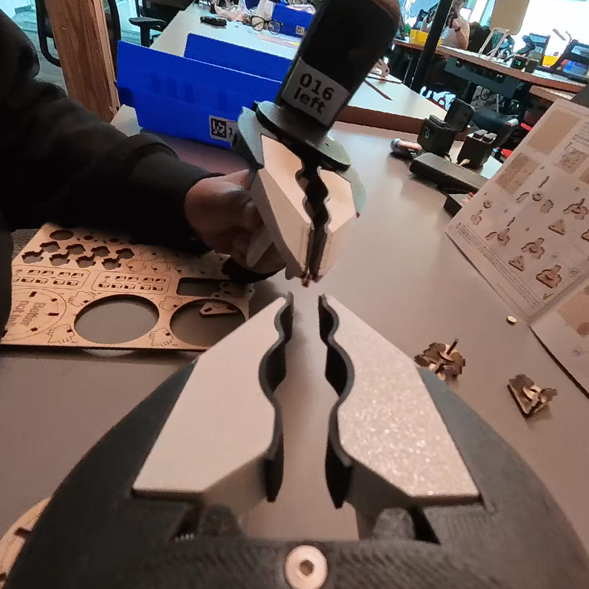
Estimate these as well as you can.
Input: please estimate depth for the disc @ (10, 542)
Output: 14.3 cm.
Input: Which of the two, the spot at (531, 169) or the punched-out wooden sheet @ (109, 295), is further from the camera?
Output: The spot at (531, 169).
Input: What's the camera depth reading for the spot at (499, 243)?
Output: 38.2 cm.
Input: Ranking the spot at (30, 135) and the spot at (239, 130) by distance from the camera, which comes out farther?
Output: The spot at (30, 135).
